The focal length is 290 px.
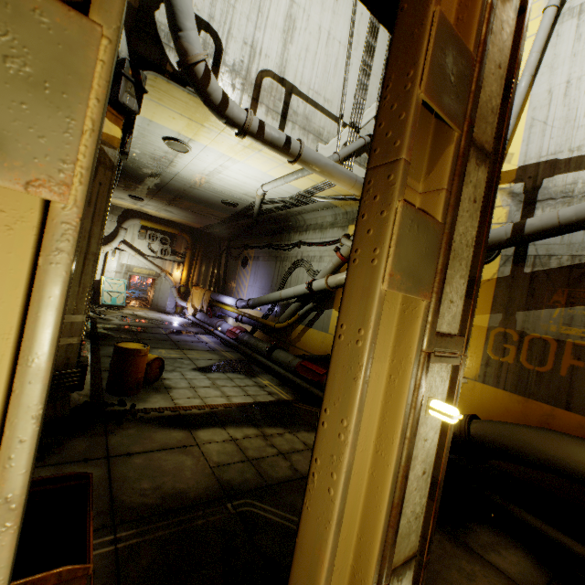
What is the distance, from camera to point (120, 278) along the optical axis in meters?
21.4

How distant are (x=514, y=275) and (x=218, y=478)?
7.74 m

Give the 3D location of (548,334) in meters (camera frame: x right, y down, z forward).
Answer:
(5.57, 0.90, 6.35)

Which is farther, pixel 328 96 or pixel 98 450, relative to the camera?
pixel 328 96

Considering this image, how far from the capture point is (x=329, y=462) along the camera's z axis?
1579 millimetres

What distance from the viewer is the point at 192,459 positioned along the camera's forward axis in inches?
205

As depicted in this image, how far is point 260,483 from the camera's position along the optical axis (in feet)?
16.1

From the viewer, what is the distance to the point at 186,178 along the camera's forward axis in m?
12.2

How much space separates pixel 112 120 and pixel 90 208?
1.74 metres

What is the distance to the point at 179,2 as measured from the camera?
16.8 feet

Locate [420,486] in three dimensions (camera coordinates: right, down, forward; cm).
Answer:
(92, 139, 210)

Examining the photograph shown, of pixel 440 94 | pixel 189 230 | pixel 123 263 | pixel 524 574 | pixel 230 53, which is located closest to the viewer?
pixel 440 94

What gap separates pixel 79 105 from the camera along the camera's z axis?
751 mm

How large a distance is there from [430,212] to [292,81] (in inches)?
304

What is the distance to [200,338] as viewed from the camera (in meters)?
15.7

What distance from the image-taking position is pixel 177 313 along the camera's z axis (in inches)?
920

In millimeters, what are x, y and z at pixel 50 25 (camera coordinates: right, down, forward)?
(-583, -645, 706)

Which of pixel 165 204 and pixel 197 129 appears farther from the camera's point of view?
pixel 165 204

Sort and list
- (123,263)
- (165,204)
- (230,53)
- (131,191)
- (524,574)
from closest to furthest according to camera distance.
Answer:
(524,574)
(230,53)
(131,191)
(165,204)
(123,263)

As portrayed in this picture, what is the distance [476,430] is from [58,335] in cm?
744

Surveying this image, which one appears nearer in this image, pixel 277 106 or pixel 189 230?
pixel 277 106

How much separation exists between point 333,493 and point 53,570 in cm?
165

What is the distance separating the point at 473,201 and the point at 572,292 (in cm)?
615
